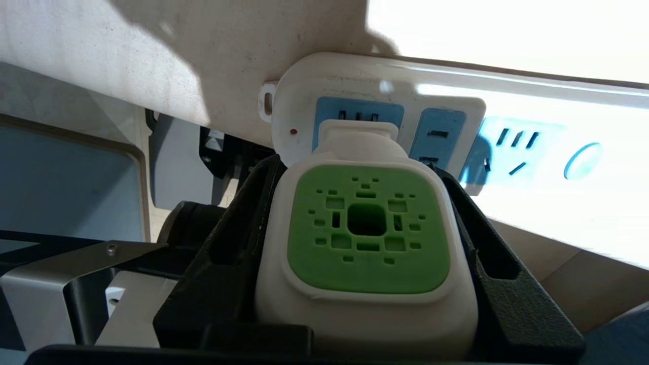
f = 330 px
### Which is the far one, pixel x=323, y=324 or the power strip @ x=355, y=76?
power strip @ x=355, y=76

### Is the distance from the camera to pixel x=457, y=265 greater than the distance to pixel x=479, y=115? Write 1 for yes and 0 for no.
0

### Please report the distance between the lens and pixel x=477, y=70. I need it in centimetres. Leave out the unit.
16.4

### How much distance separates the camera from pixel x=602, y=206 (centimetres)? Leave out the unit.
17.9

